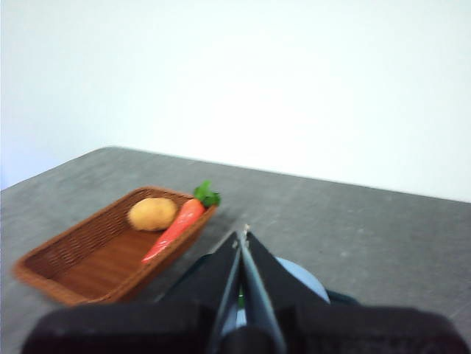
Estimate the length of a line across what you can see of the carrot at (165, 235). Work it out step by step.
Real size ≈ 13.7 cm
Edge pixels: (141, 260), (199, 202)
Apparent size = √((199 - 141)² + (260 - 202)²) = 82 px
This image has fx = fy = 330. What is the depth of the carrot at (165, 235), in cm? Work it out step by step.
Depth = focal length · real size / apparent size = 330 · 13.7 / 82 = 55.1 cm
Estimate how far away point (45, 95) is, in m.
1.084
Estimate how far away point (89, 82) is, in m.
0.998
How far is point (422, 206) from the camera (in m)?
0.690
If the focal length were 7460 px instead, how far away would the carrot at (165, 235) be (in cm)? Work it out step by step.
Depth = focal length · real size / apparent size = 7460 · 13.7 / 82 = 1246.4 cm
